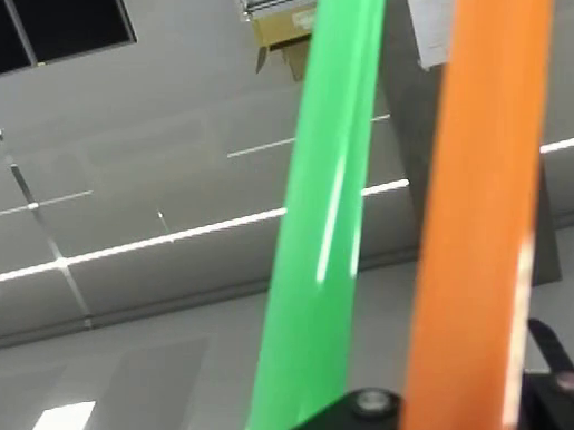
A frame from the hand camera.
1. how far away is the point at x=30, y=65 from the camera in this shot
It's 3.61 m away.
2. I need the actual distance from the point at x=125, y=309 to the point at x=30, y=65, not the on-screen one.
Roughly 1.48 m.
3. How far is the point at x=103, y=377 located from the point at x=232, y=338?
Somewhere around 0.64 m.
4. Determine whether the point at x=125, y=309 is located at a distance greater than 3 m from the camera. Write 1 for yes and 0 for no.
1
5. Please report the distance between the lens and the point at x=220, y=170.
Around 3.94 m.
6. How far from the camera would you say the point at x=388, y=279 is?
Depth: 3.90 m.
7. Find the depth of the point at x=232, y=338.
Roughly 3.72 m from the viewpoint.
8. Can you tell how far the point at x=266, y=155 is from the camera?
Depth: 3.86 m.
